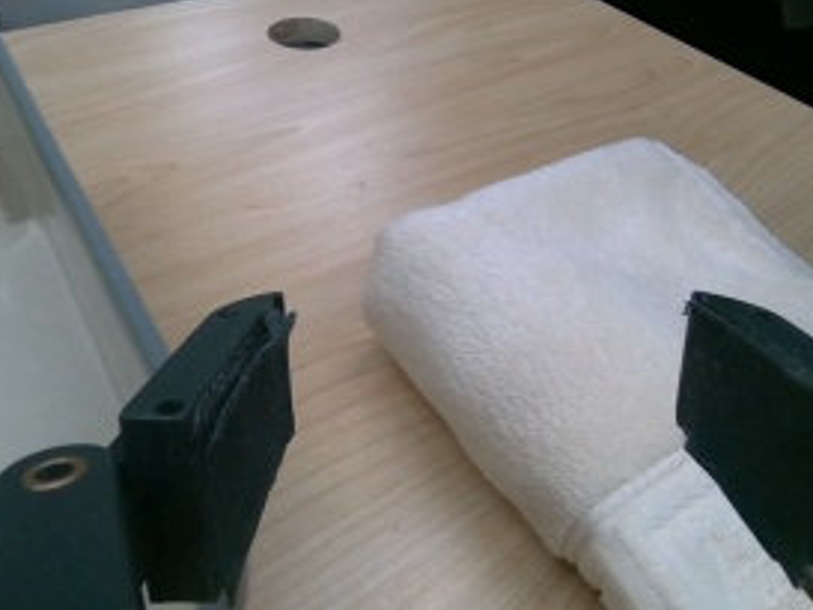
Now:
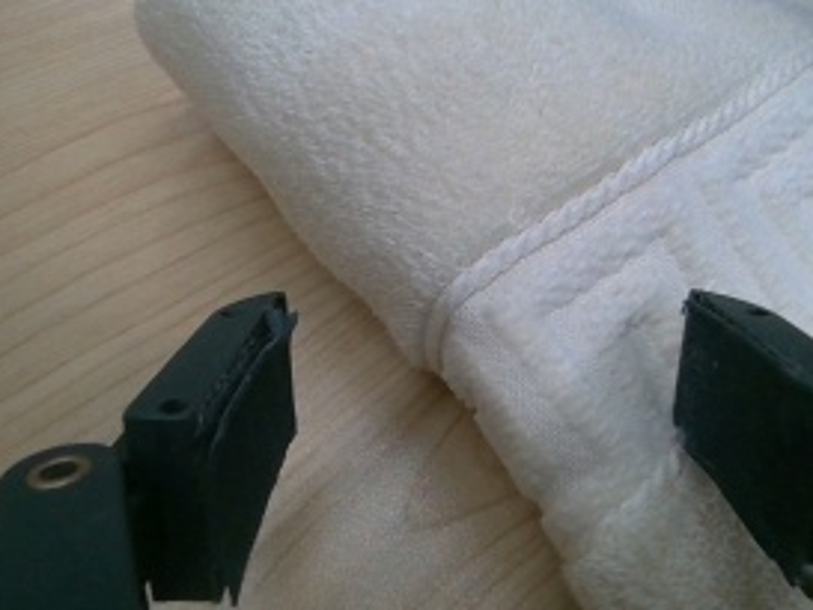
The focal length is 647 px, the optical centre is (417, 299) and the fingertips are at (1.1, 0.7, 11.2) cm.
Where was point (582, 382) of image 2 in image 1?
[675, 579]
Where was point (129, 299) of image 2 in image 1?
[348, 490]
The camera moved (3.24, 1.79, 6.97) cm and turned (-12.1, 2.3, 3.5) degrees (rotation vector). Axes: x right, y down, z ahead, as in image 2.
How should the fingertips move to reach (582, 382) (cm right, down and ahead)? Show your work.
Same point in image 1: (675, 579)
Lens distortion: too large to triangulate
Depth ≈ 9.6 cm
Right of the camera = (x - centre x) · depth / focal length = (582 - 417) · 9.6 / 647 = 2.4 cm
Down from the camera = (y - centre y) · depth / focal length = (382 - 299) · 9.6 / 647 = 1.2 cm
Offset = (right, down, depth) - fingertips = (2.4, 1.2, 9.6) - (1.1, 0.7, 11.2) = (1.3, 0.5, -1.6) cm
Between the fingers? yes
